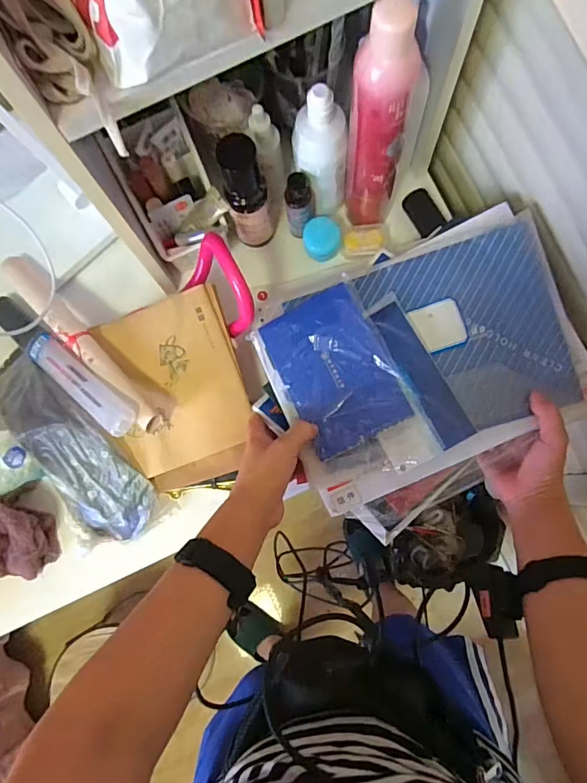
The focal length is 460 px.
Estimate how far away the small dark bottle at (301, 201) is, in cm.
57.3
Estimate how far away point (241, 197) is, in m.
0.521
